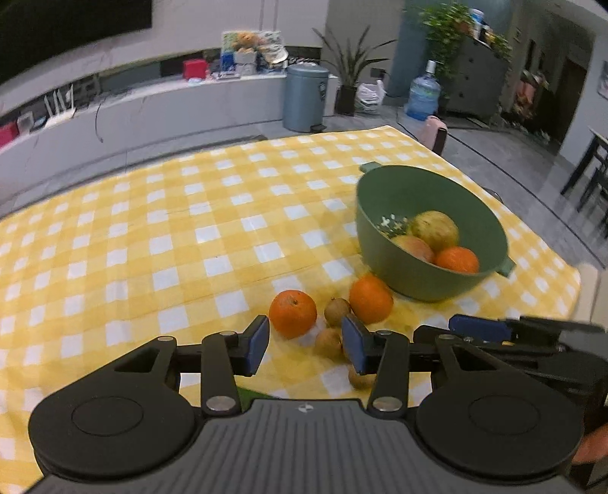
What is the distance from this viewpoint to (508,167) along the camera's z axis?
70.28 inches

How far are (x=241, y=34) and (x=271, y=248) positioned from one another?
1.74 metres

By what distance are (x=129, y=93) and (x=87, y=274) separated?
153.7 centimetres

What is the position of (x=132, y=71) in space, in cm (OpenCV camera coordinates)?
(-105.0, -112.4, 122.1)

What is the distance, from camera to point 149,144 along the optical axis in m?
1.38

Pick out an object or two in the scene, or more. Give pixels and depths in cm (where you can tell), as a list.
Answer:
- grey tiled floor [494, 160]: 181.8 cm
- grey-blue pedal bin [306, 97]: 144.3 cm
- water bottle [424, 95]

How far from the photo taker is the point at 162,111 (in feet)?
4.22

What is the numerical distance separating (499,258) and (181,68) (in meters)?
1.92

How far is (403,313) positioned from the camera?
28.7 centimetres

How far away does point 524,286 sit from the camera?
33.8cm

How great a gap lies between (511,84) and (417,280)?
4560 mm

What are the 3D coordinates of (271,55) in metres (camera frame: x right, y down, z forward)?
(-0.214, -1.292, 1.494)

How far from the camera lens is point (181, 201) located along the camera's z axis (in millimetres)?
382

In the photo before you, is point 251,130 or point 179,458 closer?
point 179,458

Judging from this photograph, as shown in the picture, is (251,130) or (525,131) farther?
(525,131)

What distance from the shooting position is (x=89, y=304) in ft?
0.81

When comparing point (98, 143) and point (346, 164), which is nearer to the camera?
point (346, 164)

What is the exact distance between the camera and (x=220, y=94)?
1396 mm
